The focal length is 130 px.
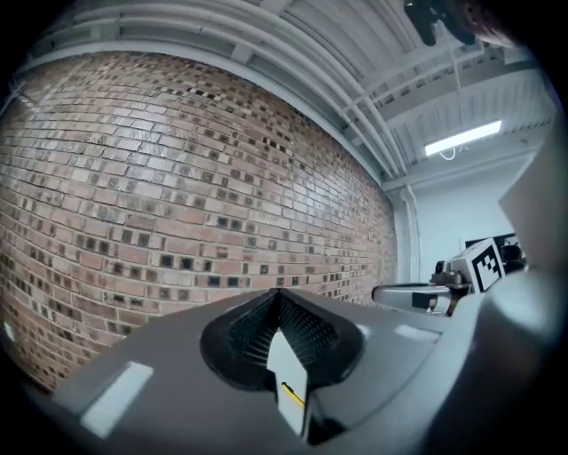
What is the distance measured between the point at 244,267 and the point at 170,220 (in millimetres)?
352

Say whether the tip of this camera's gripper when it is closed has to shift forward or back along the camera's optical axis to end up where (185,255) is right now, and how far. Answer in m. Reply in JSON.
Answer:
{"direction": "forward", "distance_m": 0.330}

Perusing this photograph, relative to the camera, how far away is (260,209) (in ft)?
2.127

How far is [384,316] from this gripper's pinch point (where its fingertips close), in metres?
0.077

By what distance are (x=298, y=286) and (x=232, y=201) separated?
22.20 inches

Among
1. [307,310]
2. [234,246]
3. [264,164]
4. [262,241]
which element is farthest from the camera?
[264,164]

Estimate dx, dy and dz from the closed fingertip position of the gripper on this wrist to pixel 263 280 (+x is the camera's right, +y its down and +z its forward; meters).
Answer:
(-0.080, 0.204, 0.489)

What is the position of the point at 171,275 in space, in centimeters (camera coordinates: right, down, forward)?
(-39.2, 18.7, 40.1)

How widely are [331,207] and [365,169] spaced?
1283mm

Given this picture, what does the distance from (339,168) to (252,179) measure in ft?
3.137

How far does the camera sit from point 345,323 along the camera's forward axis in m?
0.051

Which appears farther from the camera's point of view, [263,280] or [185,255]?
[263,280]

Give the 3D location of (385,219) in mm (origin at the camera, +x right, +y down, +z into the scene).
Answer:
(1787, -89, 1896)

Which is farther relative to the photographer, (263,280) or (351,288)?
(351,288)

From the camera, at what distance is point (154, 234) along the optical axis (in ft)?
1.275

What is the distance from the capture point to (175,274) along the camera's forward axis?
0.409m

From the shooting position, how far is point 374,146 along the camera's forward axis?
1.498 metres

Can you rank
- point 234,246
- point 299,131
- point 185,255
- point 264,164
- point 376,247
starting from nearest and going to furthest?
point 185,255 < point 234,246 < point 264,164 < point 299,131 < point 376,247

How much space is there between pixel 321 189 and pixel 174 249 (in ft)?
3.112

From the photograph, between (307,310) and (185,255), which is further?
(185,255)

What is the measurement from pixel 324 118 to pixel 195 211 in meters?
1.641

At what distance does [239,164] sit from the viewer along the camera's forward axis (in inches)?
24.29

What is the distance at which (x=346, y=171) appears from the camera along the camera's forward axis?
4.153 ft

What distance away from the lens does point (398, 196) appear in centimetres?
239.6

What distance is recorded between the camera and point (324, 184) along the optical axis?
983 millimetres

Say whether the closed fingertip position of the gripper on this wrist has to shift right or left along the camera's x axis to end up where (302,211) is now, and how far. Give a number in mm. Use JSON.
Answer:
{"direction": "right", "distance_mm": 135}

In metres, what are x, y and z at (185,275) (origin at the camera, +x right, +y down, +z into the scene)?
(-0.347, 0.187, 0.430)
